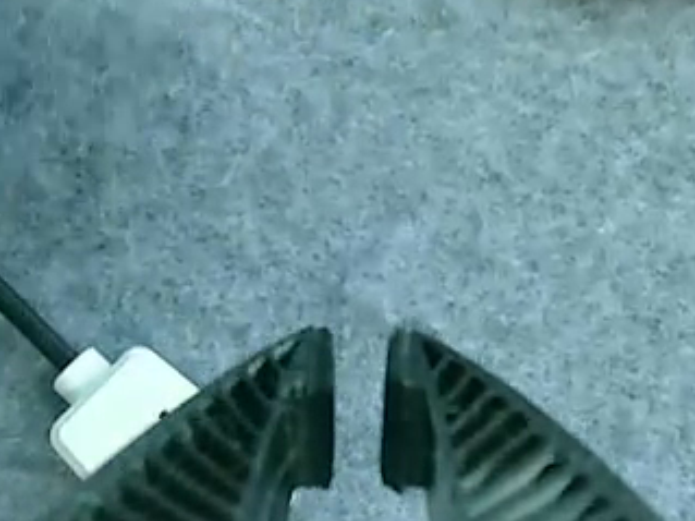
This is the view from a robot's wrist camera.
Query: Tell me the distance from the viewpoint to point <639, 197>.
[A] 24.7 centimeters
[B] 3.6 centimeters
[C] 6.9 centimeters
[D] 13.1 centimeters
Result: A
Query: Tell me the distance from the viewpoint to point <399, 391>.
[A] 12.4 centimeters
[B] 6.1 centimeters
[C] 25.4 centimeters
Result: A
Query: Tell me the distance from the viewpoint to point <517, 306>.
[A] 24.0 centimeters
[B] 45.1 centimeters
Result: A
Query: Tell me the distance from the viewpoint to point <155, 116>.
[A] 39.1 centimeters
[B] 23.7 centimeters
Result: B
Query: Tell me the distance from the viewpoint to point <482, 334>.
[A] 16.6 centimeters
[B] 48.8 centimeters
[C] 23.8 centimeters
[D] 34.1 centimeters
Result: C
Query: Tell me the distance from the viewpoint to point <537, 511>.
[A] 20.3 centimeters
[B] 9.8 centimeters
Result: B
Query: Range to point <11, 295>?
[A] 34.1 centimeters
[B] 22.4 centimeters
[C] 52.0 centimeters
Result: B
